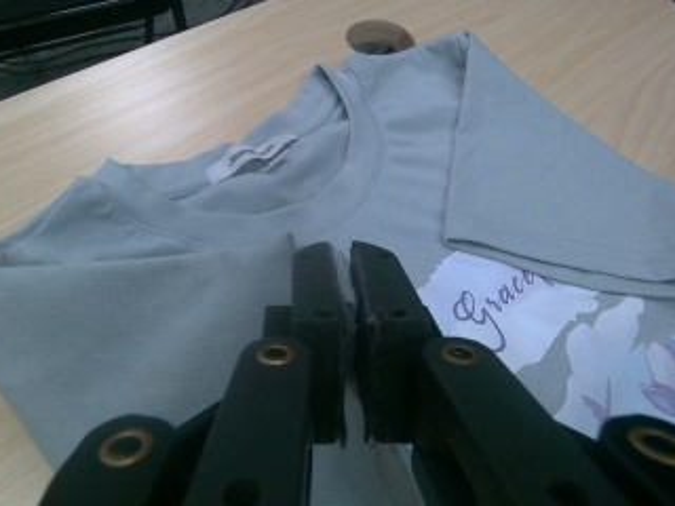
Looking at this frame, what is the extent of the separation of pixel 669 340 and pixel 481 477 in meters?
0.211

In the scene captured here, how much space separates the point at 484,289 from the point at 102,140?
215 millimetres

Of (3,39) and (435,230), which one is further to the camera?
(3,39)

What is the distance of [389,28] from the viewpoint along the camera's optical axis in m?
0.340

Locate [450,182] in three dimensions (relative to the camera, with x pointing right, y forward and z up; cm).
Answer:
(6.1, 25.7, 3.9)

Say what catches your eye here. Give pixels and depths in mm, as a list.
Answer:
- shirt (167, 262): 188 mm

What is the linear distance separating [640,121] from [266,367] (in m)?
0.338

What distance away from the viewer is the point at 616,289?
232 millimetres

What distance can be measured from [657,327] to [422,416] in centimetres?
19.6

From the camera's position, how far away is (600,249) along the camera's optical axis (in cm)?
24.6

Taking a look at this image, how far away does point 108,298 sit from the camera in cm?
17.6

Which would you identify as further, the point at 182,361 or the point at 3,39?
the point at 3,39

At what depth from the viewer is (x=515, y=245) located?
0.239 meters

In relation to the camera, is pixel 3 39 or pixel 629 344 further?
pixel 3 39

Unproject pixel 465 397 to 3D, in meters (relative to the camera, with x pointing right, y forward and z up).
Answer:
(0.017, 0.064, -0.020)

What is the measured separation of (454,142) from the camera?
27.4cm

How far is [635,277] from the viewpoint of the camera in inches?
9.41

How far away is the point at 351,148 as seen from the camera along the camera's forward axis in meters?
0.258
